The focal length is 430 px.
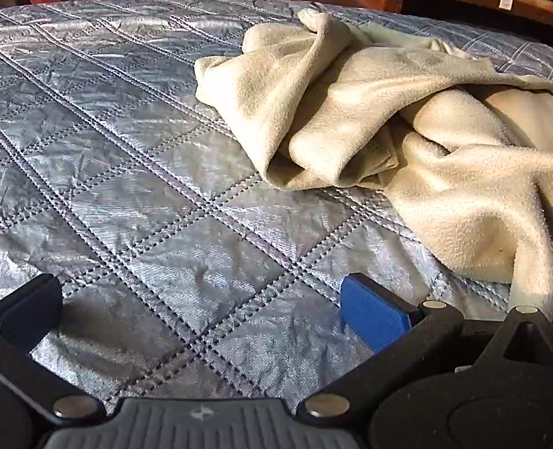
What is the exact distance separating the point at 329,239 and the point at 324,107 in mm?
67

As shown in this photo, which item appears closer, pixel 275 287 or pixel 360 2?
pixel 275 287

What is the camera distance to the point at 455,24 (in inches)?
18.64

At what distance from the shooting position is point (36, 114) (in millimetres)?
229

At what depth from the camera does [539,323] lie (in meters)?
0.088

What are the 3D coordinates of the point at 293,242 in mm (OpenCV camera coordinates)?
(7, 8, 179)

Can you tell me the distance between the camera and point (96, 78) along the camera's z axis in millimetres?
269

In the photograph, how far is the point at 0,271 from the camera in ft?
0.469

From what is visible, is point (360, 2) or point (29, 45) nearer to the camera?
point (29, 45)

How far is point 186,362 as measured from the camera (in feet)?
0.435

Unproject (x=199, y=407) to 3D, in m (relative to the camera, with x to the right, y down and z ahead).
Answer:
(-0.011, 0.029, 0.063)

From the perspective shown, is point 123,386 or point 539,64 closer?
point 123,386

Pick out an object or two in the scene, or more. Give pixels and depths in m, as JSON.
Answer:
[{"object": "crumpled beige fleece garment", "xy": [405, 131], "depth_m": 0.194}, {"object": "silver quilted bedspread", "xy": [32, 148], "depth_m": 0.204}]

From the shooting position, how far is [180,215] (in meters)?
0.182

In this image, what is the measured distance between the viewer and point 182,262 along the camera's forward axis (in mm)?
163

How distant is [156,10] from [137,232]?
1.039ft

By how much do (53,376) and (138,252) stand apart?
0.100m

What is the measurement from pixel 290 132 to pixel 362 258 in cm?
7.1
